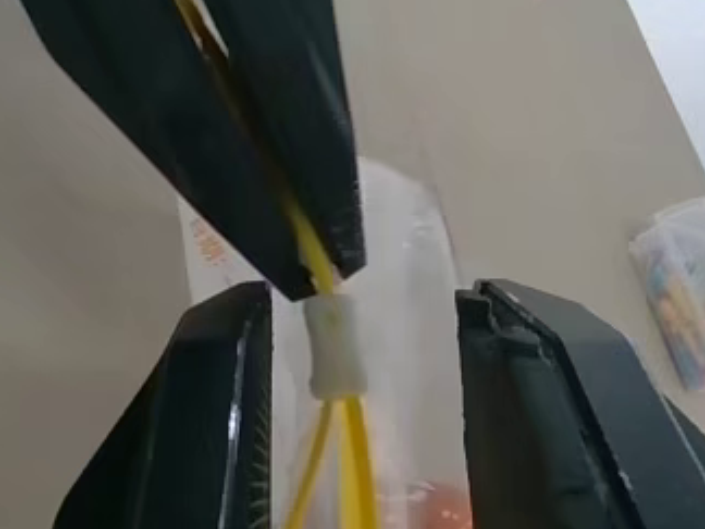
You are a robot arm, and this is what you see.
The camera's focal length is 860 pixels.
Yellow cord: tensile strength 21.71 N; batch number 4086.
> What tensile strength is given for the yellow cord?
The yellow cord's tensile strength is given as 21.71 N.
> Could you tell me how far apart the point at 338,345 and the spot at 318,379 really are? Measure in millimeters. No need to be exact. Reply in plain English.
Just about 5 mm.
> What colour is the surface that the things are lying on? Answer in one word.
Beige
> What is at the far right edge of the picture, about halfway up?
It is a clear plastic package with colourful contents.
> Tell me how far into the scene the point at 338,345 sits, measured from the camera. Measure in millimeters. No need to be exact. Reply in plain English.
Somewhere near 107 mm.
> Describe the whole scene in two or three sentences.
Black gripper parts reach in from the top and the lower corners, around a yellow cord or strip that passes through a small white piece. Behind it, a clear plastic bag with some orange printing lies on a plain beige surface. Another clear package with colourful contents is partly visible at the right edge.
